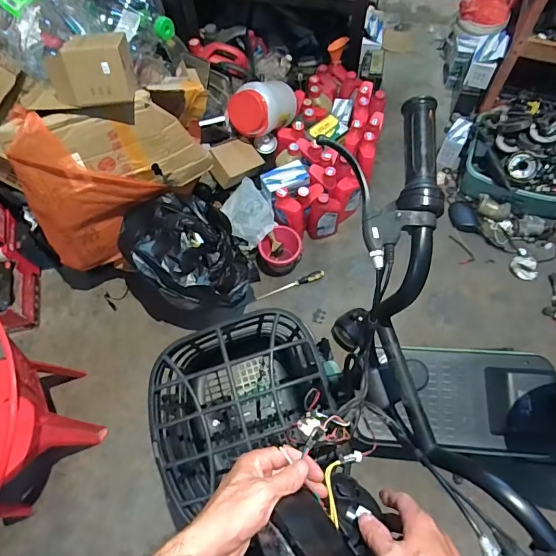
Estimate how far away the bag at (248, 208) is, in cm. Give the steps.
Endpoints: (230, 194), (269, 232)
True size ≈ 20.0 cm
Apparent size = sqrt((269 - 230)^2 + (232 - 194)^2) = 54 px
Focal length ≈ 410 px
Depth = focal length * true size / apparent size = 410 * 20.0 / 54 = 151.9 cm
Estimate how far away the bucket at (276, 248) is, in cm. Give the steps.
Endpoints: (278, 225), (278, 277)
True size ≈ 19.4 cm
Apparent size = 277 - 225 = 52 px
Depth = focal length * true size / apparent size = 410 * 19.4 / 52 = 153.0 cm
